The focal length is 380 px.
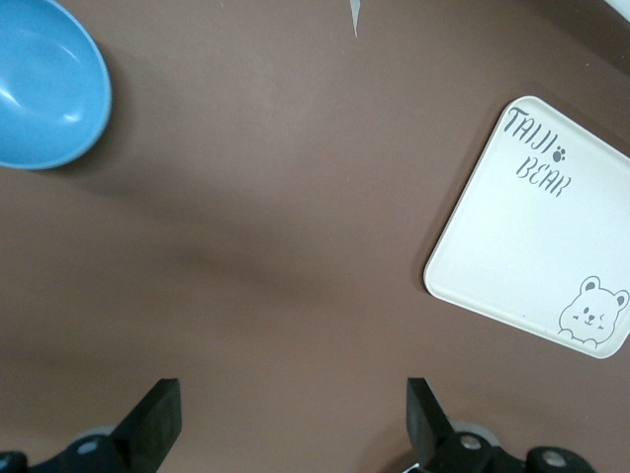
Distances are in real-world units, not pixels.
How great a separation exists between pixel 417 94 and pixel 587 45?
8.72 inches

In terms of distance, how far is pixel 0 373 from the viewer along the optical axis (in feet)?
1.289

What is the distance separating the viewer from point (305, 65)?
382mm

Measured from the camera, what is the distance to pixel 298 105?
1.280ft

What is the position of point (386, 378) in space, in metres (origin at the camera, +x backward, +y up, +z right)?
(-0.505, -0.189, 0.095)

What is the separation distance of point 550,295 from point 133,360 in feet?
1.785

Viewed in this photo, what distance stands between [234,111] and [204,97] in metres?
0.031

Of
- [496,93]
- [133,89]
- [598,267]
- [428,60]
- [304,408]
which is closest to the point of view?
[133,89]

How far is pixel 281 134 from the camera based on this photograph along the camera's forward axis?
394mm

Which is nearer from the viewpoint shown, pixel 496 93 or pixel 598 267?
pixel 496 93

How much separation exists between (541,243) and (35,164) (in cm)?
56.6

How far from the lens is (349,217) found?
1.425 ft

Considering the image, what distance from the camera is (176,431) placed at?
14.5 centimetres

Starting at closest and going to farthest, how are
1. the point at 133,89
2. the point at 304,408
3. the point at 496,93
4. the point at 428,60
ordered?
1. the point at 133,89
2. the point at 428,60
3. the point at 496,93
4. the point at 304,408

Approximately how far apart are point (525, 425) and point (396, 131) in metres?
0.510

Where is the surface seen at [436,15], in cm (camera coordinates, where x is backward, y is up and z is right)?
(-39.7, 23.1, 12.7)

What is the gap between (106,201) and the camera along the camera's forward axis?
37.3 centimetres

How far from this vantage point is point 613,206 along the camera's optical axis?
1.683 feet

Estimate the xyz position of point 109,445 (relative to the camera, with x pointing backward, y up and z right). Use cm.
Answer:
(-10.5, -5.8, -5.7)

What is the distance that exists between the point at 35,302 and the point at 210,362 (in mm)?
188

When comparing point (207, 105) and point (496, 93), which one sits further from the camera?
point (496, 93)

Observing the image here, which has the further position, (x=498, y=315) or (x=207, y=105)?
(x=498, y=315)

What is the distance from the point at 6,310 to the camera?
0.378 meters
